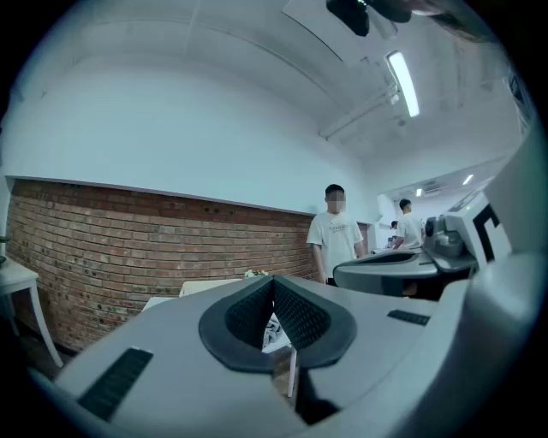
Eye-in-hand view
How far off is the clothes at column 275, row 333 from whoever took this picture?
Approx. 379 mm.
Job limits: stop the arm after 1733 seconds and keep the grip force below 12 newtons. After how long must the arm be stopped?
The arm must be stopped after 1733 seconds.
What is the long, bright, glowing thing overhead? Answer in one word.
Light
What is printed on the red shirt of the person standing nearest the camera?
The shirt is white, not red.
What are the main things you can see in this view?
People, brick wall, ceiling light, white table, gripper
Work out how far the point at column 336, row 103 is from the camera's viewpoint.
Approx. 1486 mm.
